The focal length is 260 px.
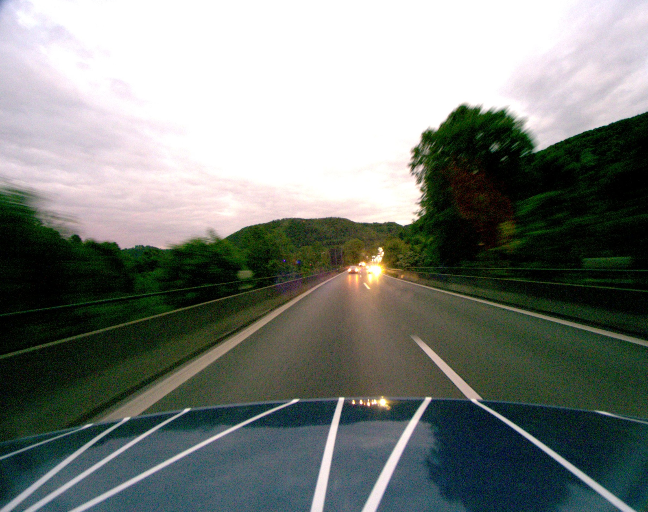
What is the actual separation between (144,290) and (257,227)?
3250 centimetres

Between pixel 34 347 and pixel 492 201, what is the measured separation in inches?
1098

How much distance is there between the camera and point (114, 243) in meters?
34.2

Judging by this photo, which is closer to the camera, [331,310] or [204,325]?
[204,325]

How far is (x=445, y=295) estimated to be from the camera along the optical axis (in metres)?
12.1

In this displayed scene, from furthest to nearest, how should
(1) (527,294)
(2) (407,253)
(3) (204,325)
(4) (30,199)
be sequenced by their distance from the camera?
(2) (407,253)
(4) (30,199)
(1) (527,294)
(3) (204,325)

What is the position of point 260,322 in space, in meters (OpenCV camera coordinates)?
(-1.95, 2.05, 8.00)

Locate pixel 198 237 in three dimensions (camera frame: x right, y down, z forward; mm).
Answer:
(-8538, -1233, 18309)

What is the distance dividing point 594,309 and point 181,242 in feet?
67.4

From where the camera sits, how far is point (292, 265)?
5717 centimetres

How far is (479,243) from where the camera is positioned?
23.9 metres

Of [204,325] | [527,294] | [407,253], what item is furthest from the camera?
[407,253]

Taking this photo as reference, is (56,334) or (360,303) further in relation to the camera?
(360,303)

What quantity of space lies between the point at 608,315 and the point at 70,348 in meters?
16.9

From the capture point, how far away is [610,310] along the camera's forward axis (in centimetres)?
499

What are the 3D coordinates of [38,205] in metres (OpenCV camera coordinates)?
(-10.94, -1.92, 10.84)

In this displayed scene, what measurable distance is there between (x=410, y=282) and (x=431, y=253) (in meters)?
25.2

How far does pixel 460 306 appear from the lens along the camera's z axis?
9.12 metres

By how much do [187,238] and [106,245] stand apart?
920 inches

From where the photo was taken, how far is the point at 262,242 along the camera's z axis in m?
65.2

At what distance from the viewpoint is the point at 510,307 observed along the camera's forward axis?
8079 millimetres

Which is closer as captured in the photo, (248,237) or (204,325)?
(204,325)

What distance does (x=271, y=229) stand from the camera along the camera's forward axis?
64099 millimetres
